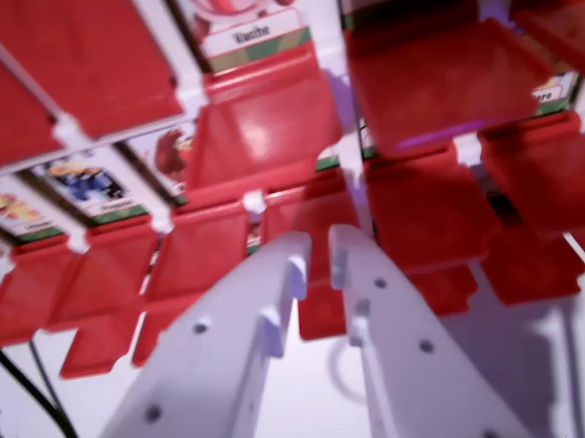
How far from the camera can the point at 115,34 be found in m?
0.062

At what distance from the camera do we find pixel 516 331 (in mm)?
143

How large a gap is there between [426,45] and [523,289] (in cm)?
8.0

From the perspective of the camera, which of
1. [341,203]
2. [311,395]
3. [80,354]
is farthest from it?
[311,395]

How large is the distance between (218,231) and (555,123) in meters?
0.097

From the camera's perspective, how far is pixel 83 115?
7.5 centimetres

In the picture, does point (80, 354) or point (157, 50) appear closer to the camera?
point (157, 50)

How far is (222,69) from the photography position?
2.98 inches

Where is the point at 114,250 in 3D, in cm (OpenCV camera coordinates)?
(-5.7, 1.0, 10.8)

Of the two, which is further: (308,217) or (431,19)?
(308,217)

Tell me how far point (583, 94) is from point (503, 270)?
0.176 ft

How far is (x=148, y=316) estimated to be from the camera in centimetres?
13.7

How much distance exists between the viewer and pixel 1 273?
0.416 ft

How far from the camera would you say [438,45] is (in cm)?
6.1

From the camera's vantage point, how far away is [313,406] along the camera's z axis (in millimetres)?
166

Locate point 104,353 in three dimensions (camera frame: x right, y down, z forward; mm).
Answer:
(-73, 52, 133)

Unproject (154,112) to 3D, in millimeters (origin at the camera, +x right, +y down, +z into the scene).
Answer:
(-31, -24, 75)

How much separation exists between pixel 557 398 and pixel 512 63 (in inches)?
6.07

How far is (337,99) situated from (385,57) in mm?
17

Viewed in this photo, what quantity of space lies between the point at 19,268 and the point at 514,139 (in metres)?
0.159

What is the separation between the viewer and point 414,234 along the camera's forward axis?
0.081 m

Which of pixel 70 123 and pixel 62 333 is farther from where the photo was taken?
pixel 62 333

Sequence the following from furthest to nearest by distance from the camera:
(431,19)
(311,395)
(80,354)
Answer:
(311,395) → (80,354) → (431,19)
